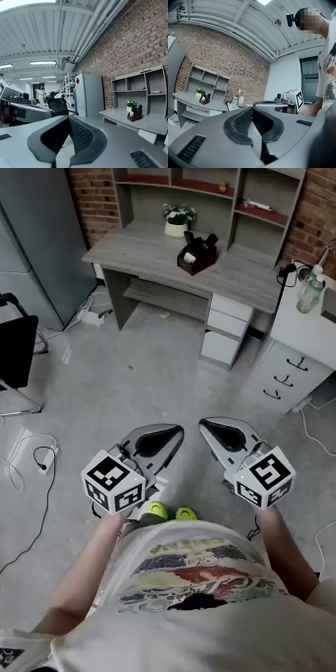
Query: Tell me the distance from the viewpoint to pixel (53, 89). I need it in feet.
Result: 12.8
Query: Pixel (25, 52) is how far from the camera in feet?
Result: 6.2
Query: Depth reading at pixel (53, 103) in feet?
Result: 4.4
